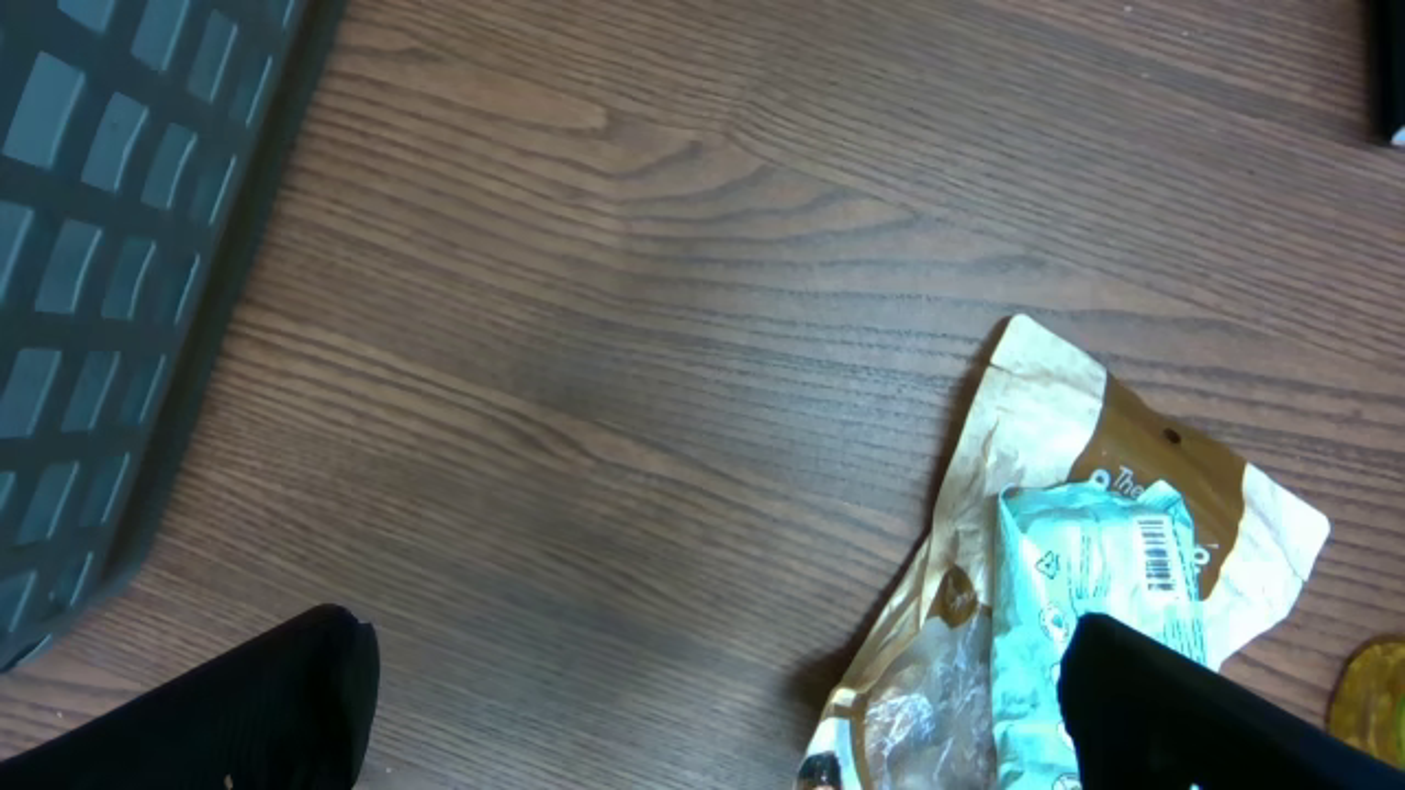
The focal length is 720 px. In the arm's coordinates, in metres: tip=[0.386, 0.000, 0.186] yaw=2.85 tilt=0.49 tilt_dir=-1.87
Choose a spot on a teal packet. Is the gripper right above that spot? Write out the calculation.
Teal packet: pixel (1094, 547)
Going straight down, the gripper lands at: (700, 496)
Offset right in the picture ≈ 0.133 m
Offset up in the picture ≈ -0.010 m
Picture right, in the arm's axes = (cos(yaw), sin(yaw)) = (cos(2.85), sin(2.85)) = (-0.958, 0.287)
Picture up, in the arm's axes = (-sin(yaw), cos(yaw)) = (-0.287, -0.958)
Move = offset right × picture right + offset up × picture up = 0.133 × (-0.958, 0.287) + (-0.010) × (-0.287, -0.958) = (-0.125, 0.048) m
Target = tip + move = (0.386, 0.000) + (-0.125, 0.048) = (0.261, 0.048) m
Length of the move = √((-0.125)² + 0.048²) = 0.134 m
Lined up (within 0.02 m)? 0.134 ≥ 0.02, so no
